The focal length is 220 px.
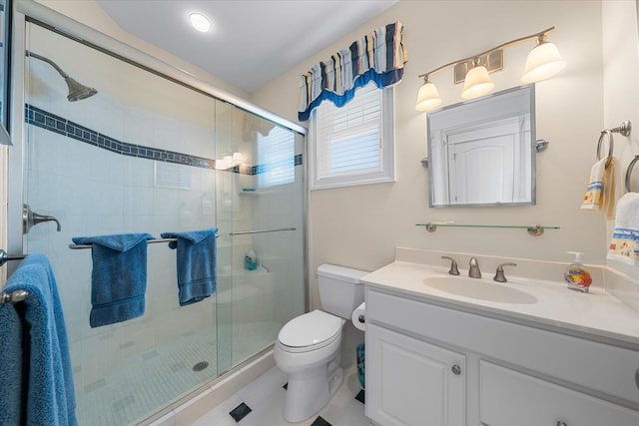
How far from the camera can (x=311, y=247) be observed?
1.98 meters

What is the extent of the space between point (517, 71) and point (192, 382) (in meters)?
2.54

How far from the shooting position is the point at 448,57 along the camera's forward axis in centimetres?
129

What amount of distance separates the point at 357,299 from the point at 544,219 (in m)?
1.07

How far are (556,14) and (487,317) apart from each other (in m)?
1.42

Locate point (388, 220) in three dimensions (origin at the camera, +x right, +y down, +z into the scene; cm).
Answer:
(48, 5, 150)

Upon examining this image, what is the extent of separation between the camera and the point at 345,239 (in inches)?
67.9

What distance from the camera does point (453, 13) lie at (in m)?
1.27

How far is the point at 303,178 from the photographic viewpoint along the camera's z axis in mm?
2021

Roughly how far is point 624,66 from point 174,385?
8.59 ft

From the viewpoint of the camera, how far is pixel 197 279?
123 centimetres

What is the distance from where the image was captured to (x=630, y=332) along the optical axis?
615mm

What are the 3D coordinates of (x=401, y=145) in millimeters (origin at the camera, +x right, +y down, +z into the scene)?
(546, -450, 1453)

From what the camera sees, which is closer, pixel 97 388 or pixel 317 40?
pixel 97 388

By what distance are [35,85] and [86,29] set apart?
1.11 ft

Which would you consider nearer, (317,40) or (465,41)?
(465,41)

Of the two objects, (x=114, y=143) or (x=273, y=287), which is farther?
(x=273, y=287)

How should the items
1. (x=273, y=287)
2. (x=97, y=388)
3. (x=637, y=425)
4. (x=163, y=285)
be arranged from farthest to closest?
(x=273, y=287) → (x=163, y=285) → (x=97, y=388) → (x=637, y=425)

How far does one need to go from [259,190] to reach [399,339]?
149 centimetres

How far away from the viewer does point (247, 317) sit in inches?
72.3

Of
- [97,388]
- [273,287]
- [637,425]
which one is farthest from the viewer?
[273,287]

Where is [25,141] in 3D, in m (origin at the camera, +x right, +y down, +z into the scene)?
(-1.16, -0.28, 0.87)

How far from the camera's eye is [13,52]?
81cm
